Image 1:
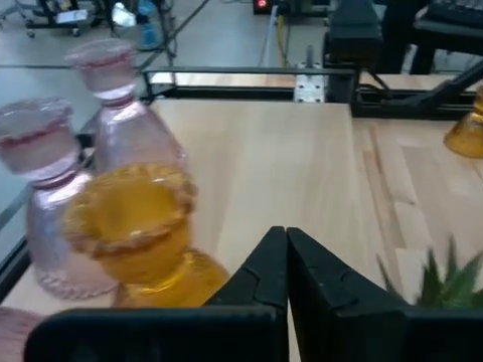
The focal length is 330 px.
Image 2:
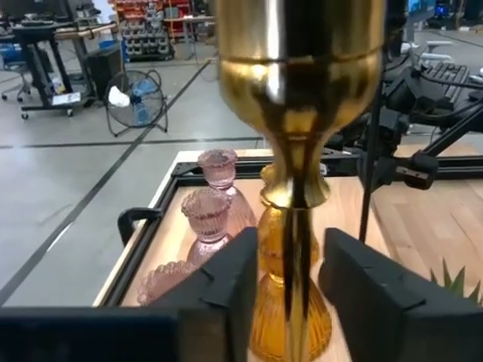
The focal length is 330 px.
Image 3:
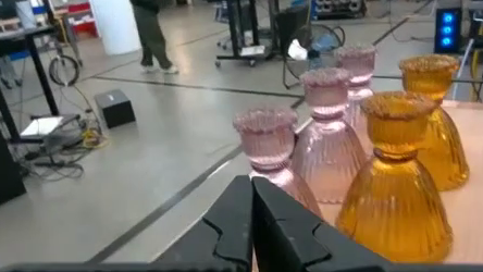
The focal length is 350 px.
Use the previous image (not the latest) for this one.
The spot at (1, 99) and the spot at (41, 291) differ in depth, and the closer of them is the spot at (41, 291).
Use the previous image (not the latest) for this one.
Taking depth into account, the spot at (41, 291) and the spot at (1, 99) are 3.556 m apart.
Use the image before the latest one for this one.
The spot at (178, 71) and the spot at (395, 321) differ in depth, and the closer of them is the spot at (395, 321).
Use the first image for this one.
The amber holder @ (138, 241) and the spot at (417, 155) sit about 0.462 m from each other.
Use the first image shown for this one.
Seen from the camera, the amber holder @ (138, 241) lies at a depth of 0.101 m.
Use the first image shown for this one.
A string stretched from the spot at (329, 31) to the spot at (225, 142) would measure 0.304 m.
